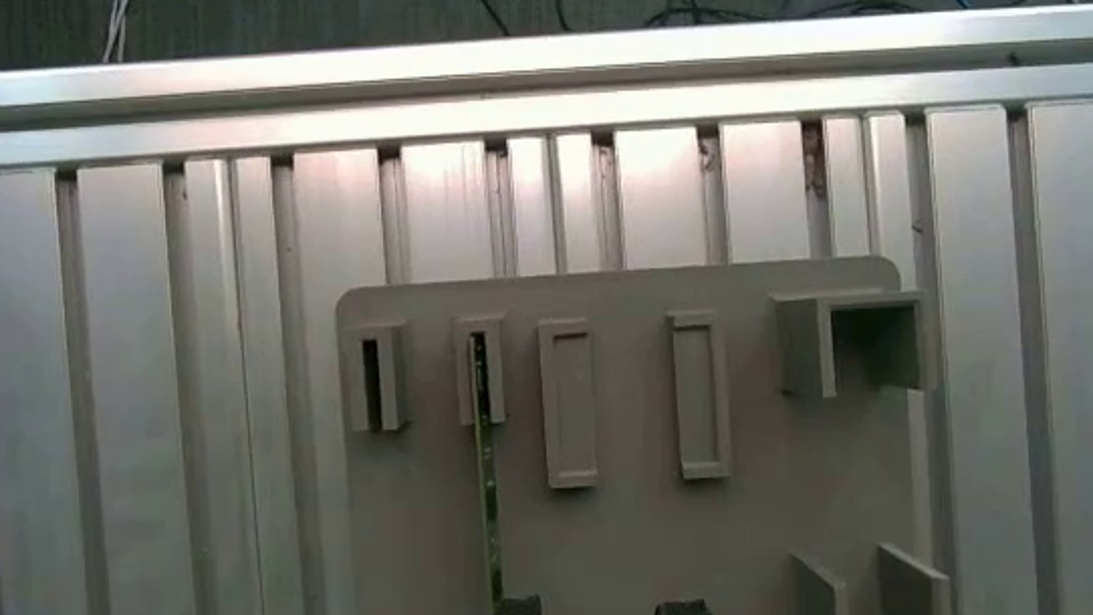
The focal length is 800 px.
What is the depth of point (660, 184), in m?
0.298
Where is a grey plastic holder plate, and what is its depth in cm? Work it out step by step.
Position in the image: (662, 472)
Opposite edges: (355, 553), (912, 517)
Apparent size = √((912 - 355)² + (553 - 517)²) = 558 px
Actual size ≈ 20.5 cm
Depth = focal length · actual size / apparent size = 800 · 20.5 / 558 = 29.4 cm
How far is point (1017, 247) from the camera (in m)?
0.305
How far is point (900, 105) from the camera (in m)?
0.301
